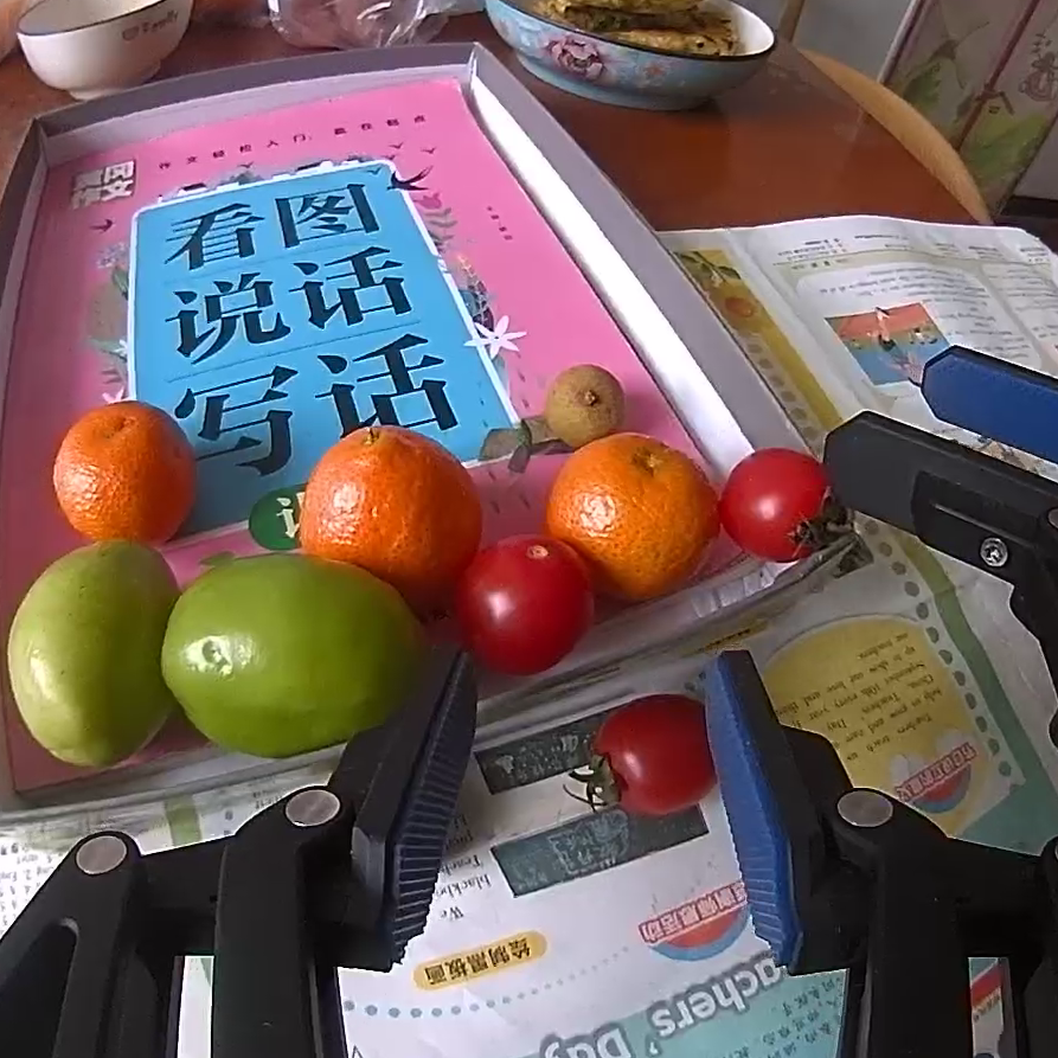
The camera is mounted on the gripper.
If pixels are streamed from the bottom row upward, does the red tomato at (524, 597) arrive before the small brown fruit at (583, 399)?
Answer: Yes.
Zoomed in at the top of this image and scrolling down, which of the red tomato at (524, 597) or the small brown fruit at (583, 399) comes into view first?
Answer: The small brown fruit.
